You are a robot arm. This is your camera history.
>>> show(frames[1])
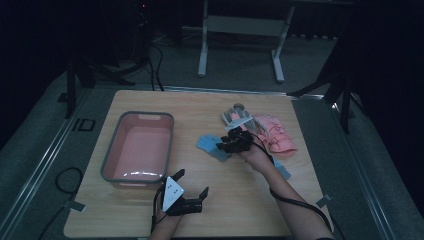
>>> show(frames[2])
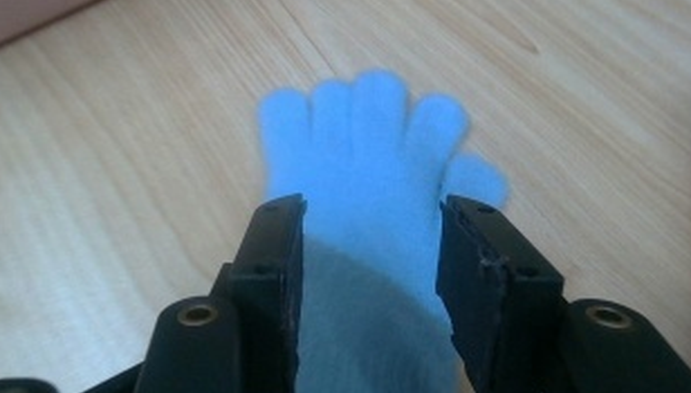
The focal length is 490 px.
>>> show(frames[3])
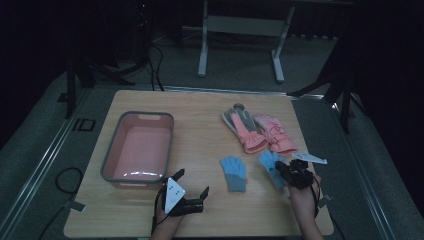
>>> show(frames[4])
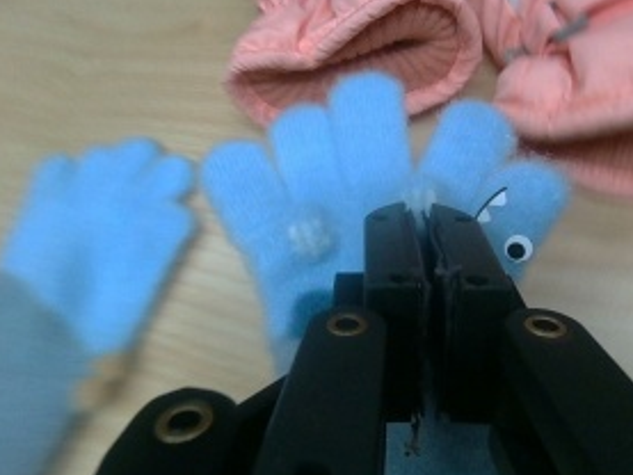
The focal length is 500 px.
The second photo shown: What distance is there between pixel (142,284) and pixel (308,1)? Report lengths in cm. 13.7
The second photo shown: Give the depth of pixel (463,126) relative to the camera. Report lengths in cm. 18.2
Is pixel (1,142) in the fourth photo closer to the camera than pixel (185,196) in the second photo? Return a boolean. False
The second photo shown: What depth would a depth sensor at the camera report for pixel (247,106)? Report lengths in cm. 18.8
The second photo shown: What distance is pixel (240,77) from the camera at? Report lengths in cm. 19.5
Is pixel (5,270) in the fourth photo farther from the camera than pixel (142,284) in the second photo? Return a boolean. True
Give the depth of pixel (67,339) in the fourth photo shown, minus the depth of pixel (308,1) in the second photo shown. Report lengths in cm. -3.8
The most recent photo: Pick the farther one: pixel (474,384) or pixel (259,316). pixel (259,316)
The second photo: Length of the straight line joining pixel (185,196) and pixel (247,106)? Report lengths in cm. 4.3
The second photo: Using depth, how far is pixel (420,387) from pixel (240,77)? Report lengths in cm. 13.5
